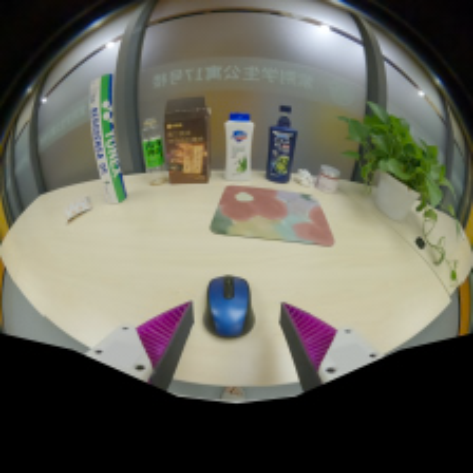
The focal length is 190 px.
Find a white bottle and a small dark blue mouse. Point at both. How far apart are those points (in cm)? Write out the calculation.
White bottle: pixel (239, 129), depth ≈ 42.9 cm
Small dark blue mouse: pixel (229, 307), depth ≈ 19.8 cm
Difference across the image ≈ 35.9 cm
Depth difference = 42.9 − 19.8 = 23.1 cm
Straight-line distance = √(difference across the image² + depth difference²) = √(35.9² + 23.1²) = 42.7 cm
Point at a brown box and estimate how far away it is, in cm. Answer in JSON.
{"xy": [186, 121], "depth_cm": 39.7}
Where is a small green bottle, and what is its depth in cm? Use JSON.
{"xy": [153, 155], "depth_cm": 45.4}
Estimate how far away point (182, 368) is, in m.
0.167
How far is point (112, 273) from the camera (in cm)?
26.5
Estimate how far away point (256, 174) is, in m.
0.583
